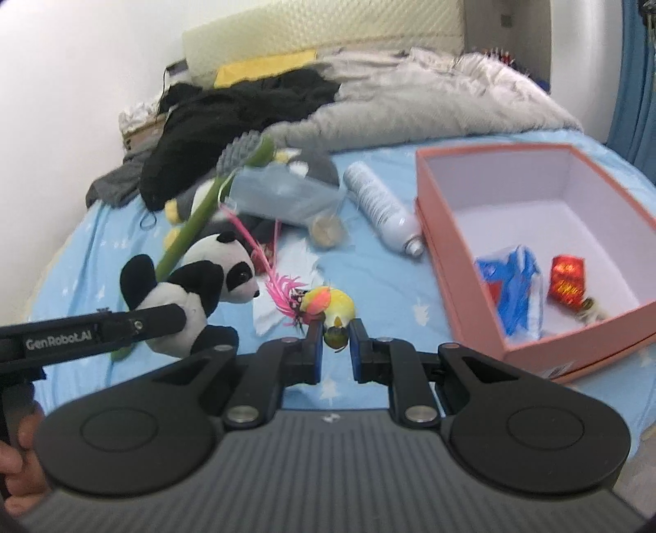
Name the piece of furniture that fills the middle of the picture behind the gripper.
A bed
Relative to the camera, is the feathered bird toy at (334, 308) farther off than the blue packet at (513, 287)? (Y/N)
N
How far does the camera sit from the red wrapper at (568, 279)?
Around 0.318 m
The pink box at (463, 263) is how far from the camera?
Around 0.270 m
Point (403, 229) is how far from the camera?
Around 0.418 m
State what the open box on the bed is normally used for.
It is used for holding and storing things.
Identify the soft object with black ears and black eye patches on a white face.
A panda plush toy
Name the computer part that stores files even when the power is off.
The hard drive or SSD
